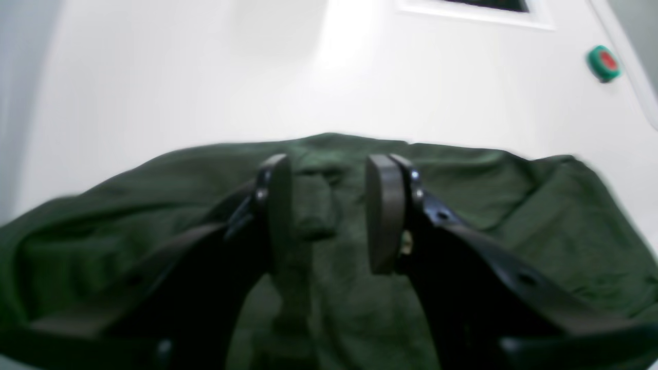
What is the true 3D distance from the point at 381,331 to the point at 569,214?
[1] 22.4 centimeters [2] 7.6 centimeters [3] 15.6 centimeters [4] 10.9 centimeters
[1] 22.4 centimeters

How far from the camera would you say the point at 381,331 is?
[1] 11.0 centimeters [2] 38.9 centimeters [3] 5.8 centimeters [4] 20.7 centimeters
[4] 20.7 centimeters

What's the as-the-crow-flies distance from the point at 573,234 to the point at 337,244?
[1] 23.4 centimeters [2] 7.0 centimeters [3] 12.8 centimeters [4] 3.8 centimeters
[1] 23.4 centimeters

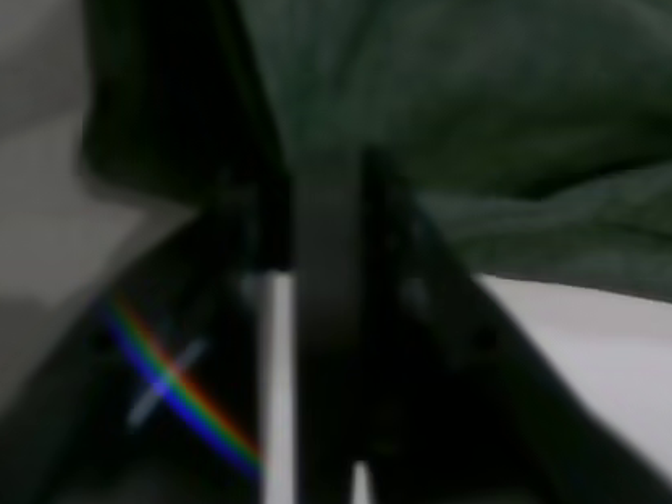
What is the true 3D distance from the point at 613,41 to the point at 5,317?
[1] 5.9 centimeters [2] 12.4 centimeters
[2] 12.4 centimeters

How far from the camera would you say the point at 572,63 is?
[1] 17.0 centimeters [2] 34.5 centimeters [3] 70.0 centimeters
[1] 17.0 centimeters

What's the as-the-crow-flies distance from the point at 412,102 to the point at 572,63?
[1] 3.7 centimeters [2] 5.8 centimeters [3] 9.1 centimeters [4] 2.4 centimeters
[1] 3.7 centimeters

